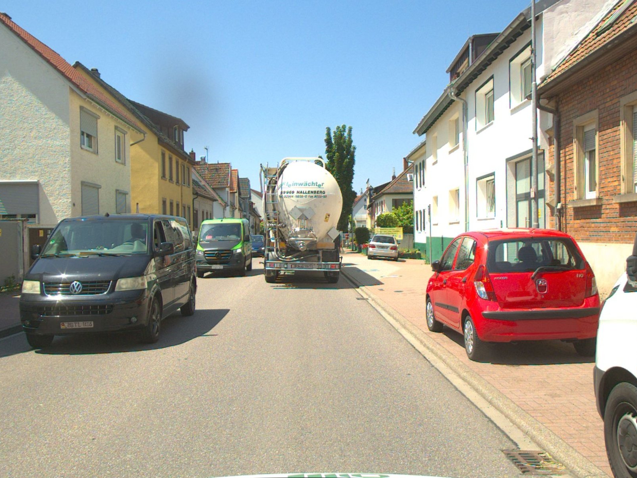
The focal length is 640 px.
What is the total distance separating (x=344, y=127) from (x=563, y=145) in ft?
111

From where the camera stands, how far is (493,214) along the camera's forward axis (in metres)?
21.2

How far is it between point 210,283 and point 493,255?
14.6 meters

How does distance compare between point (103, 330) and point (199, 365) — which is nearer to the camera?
point (199, 365)

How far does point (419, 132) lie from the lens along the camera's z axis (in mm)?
33150

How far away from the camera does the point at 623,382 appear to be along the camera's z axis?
4.10 meters

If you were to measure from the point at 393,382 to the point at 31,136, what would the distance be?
67.0 ft

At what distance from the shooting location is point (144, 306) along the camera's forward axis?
9.33 m

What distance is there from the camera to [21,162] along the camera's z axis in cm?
2312

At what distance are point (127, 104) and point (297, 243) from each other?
27.9 meters

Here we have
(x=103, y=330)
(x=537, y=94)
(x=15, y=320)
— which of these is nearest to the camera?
(x=103, y=330)

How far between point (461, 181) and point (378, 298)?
10.00 m

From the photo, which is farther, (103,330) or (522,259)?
(103,330)

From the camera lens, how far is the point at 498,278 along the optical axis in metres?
7.69

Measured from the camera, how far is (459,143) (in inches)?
964

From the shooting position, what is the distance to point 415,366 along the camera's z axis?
7.87 m

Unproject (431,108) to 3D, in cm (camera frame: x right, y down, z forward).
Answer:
(471, -518, 2677)

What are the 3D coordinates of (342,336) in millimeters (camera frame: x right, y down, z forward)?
(381, 1473, 10187)

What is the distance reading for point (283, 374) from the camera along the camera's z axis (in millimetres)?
7297

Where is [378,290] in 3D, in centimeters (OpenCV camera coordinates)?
(169, 139, 1812)

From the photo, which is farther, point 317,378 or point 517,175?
point 517,175

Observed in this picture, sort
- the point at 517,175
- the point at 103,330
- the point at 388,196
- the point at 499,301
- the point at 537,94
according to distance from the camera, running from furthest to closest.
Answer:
the point at 388,196
the point at 517,175
the point at 537,94
the point at 103,330
the point at 499,301

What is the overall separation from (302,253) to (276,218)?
131 centimetres
